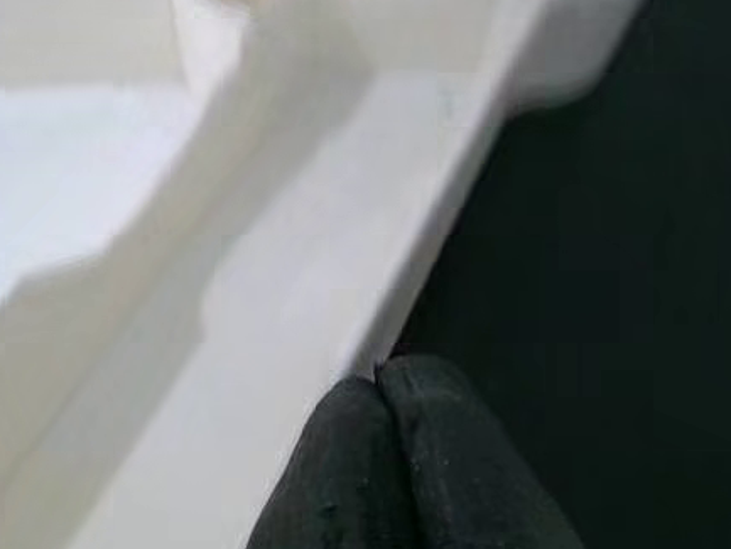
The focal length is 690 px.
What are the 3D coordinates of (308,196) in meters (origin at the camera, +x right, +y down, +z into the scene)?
(-0.017, -0.023, 0.208)

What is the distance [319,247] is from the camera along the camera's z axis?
196mm

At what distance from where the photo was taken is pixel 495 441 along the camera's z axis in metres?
0.075

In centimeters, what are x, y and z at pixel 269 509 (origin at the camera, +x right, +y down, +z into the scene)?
(-1.0, 2.6, 7.3)

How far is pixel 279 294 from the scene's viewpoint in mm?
186

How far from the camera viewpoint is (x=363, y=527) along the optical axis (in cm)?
6.2

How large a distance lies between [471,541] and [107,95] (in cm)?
23.7

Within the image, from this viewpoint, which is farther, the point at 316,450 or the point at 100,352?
the point at 100,352

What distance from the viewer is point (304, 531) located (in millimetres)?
63

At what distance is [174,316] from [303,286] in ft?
0.117

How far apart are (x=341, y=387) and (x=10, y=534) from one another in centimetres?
10.5

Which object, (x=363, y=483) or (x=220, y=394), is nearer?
(x=363, y=483)

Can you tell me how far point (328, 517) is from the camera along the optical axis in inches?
2.46

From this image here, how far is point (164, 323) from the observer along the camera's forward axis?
7.20 inches

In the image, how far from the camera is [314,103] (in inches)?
9.13

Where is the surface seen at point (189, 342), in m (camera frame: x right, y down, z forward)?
(-0.046, 0.018, 0.179)

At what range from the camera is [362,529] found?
6.2 cm

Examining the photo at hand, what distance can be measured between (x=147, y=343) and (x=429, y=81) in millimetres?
128

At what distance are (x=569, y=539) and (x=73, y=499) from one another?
126mm

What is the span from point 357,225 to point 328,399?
0.379 feet
